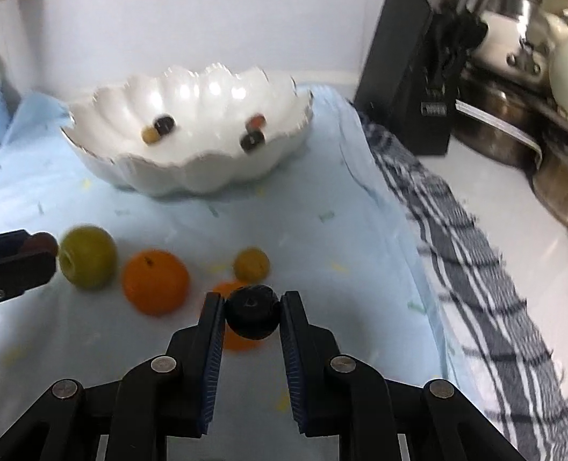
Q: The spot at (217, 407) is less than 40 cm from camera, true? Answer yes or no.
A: yes
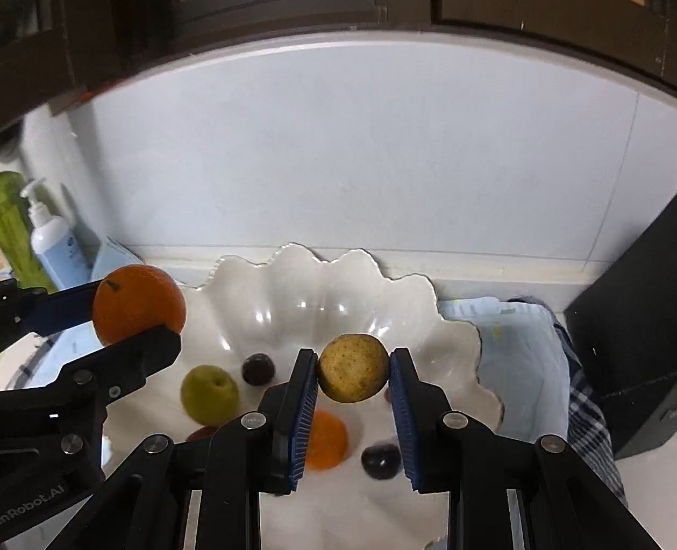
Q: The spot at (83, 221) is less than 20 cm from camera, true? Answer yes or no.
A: no
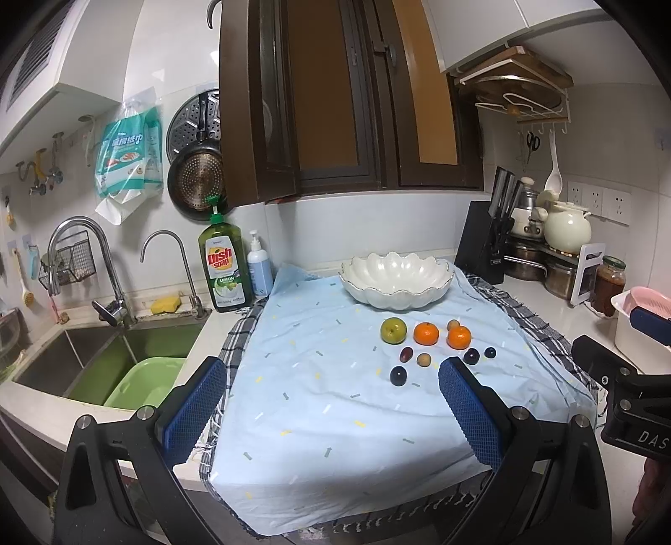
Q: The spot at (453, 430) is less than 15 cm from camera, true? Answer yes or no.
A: no
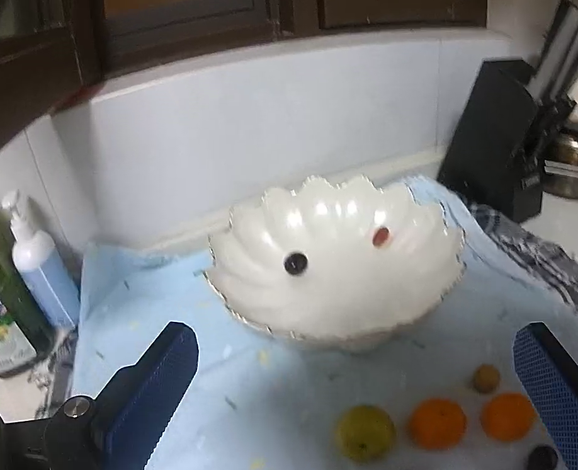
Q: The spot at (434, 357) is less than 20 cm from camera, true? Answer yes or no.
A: no
